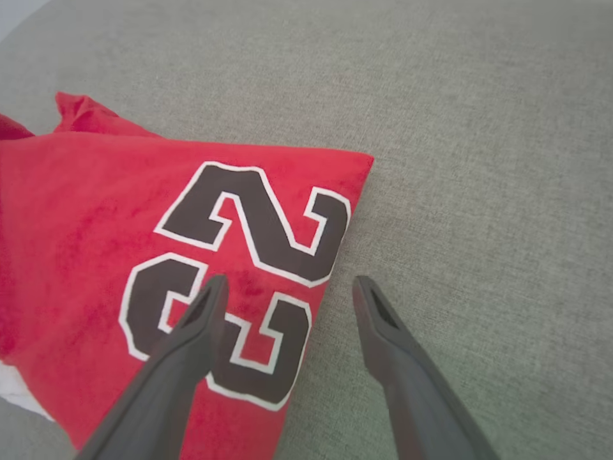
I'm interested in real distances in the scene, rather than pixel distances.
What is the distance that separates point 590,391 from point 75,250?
0.22 metres

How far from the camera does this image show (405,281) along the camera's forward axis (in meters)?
0.15

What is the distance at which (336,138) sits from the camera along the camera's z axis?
19.6 centimetres

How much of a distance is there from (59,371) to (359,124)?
0.20 metres

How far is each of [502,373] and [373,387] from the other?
0.05 m

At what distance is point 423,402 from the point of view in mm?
65

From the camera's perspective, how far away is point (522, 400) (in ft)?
0.40

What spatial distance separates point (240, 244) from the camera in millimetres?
124

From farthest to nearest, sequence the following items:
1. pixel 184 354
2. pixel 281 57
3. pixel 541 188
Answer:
pixel 281 57, pixel 541 188, pixel 184 354

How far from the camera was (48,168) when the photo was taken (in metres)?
0.14

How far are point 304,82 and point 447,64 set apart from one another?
0.306 ft

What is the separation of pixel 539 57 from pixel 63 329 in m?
0.30

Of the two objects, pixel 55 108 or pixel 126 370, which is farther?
pixel 55 108

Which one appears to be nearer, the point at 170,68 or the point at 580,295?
the point at 580,295

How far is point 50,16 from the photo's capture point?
1.386 feet

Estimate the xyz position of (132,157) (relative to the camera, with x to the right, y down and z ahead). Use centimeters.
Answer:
(-8.4, -3.5, 14.8)

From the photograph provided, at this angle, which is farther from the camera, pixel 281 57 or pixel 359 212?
pixel 281 57

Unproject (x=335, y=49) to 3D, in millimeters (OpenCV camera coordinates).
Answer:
(21, -132, 241)

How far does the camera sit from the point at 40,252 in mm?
133

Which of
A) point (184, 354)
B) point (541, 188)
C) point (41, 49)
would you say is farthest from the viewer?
point (41, 49)

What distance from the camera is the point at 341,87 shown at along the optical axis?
217 millimetres

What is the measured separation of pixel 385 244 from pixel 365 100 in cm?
10.1

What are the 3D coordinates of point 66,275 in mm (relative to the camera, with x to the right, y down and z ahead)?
(-105, 20, 129)
